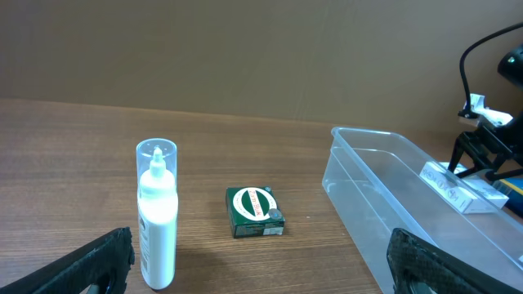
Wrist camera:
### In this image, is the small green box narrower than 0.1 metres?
yes

